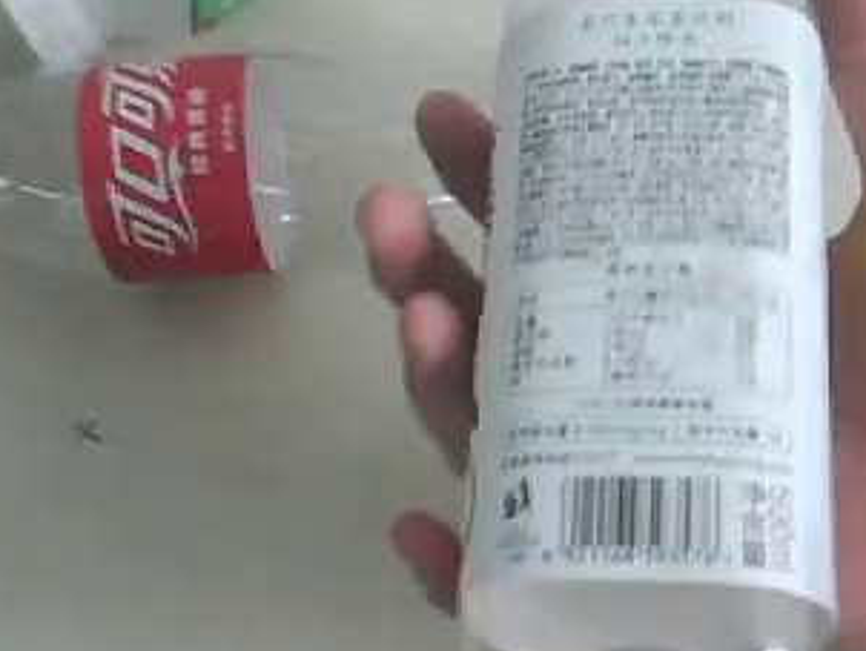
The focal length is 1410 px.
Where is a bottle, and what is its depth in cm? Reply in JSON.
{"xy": [649, 577], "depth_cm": 19.5}
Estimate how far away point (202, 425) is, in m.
0.421
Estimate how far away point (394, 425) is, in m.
0.417
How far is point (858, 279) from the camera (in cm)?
26.6
